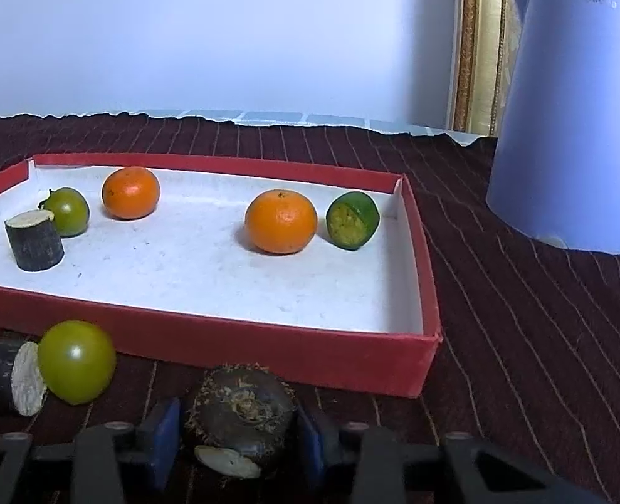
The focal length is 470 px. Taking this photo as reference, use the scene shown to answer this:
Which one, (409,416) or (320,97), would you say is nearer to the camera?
(409,416)

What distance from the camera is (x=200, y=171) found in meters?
0.348

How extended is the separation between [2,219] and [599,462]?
41.7 centimetres

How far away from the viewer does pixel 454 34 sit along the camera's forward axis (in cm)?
70.3

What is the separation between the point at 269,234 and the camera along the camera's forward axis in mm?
271

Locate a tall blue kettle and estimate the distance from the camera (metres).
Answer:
[586, 119], 0.296 metres

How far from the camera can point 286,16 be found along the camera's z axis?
81.7 cm

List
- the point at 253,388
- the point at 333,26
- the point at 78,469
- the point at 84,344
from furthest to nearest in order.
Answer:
1. the point at 333,26
2. the point at 84,344
3. the point at 253,388
4. the point at 78,469

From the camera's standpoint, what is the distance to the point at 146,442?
89mm

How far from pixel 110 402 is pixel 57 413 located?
0.074 feet

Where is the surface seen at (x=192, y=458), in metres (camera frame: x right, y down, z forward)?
(-0.036, 0.065, 0.133)

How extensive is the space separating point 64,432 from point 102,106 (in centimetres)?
100.1

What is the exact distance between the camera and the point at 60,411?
0.527 ft

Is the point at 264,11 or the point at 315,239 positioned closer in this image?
the point at 315,239

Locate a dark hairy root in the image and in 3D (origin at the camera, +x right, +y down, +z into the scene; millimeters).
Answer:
[241, 414], at (-18, 45, 123)

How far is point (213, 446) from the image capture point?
0.390 feet

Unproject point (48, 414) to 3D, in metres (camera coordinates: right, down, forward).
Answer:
(-0.104, 0.065, 0.158)

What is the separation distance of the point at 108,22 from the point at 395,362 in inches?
39.83

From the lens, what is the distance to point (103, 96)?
3.173ft
